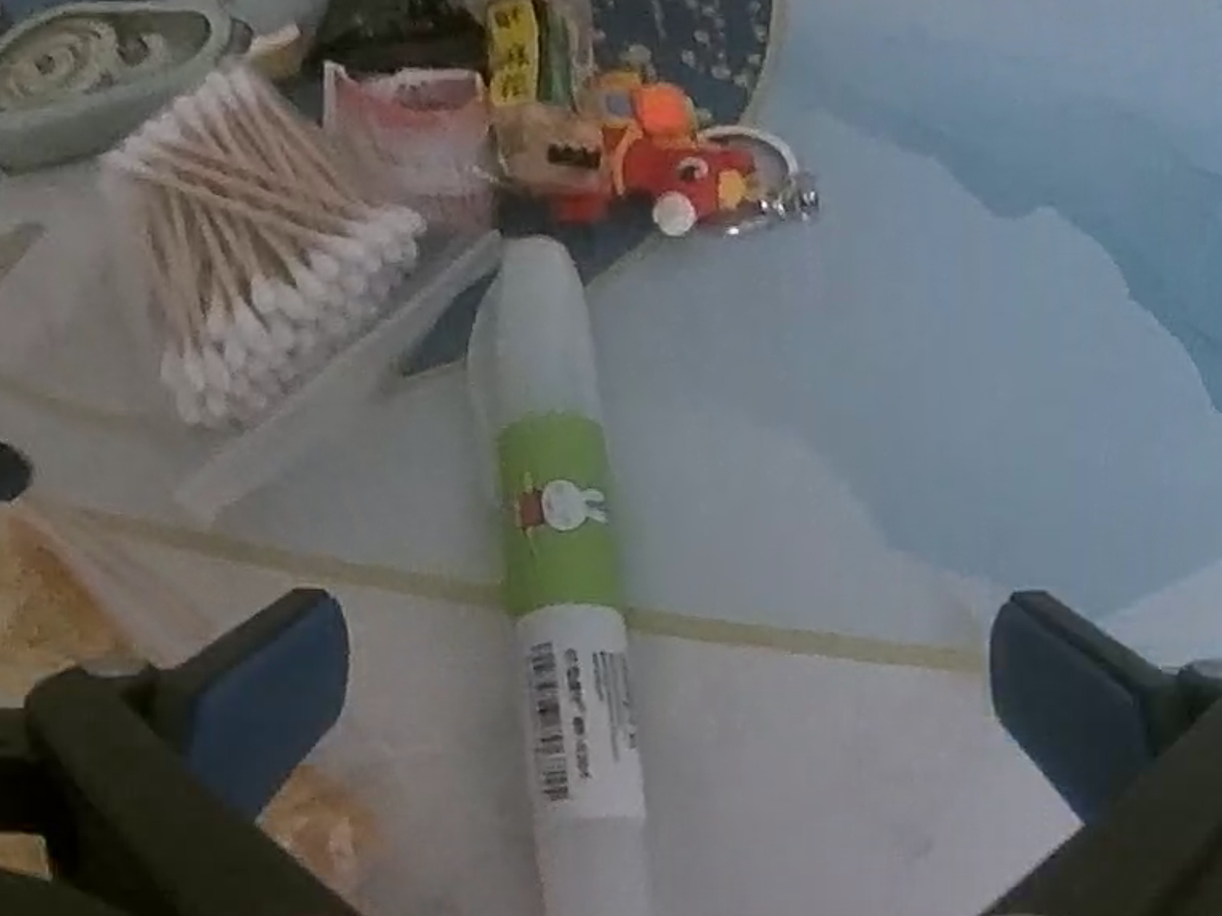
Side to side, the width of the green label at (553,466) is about 1.8 centimeters.
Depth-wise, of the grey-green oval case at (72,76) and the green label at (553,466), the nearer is the green label.
